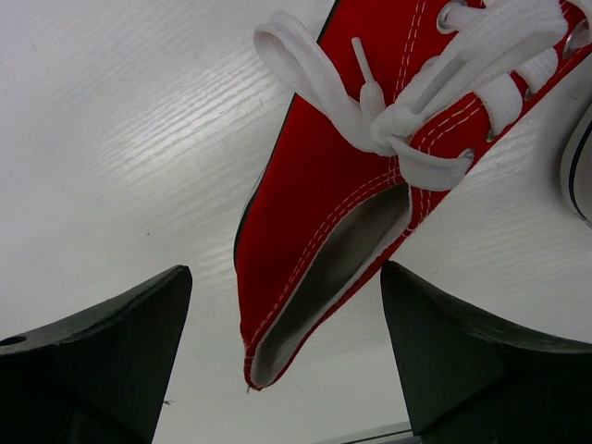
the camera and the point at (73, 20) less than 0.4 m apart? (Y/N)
Y

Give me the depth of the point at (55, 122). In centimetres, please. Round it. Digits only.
19

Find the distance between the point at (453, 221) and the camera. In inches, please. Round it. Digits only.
7

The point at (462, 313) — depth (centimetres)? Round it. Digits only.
9

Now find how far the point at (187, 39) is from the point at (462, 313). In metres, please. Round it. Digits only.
0.16

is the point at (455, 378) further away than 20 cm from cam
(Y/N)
N

